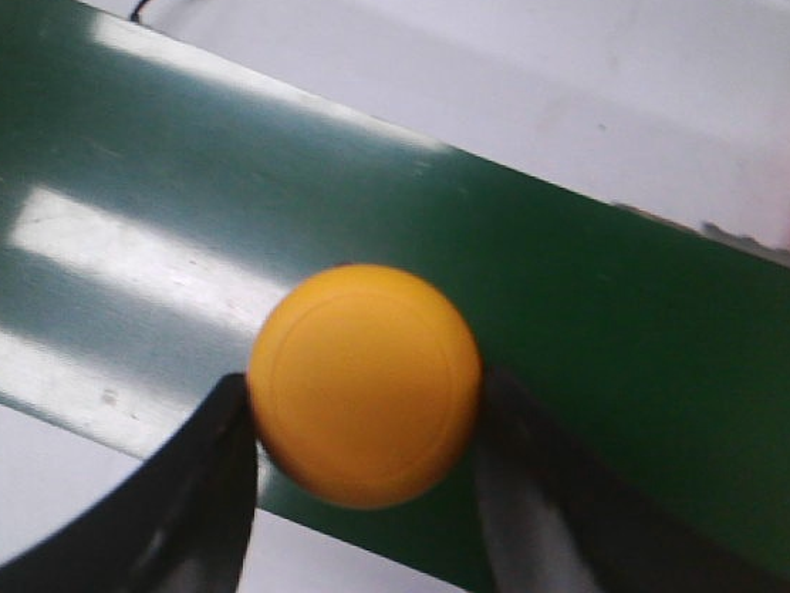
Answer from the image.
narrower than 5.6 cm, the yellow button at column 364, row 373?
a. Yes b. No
a

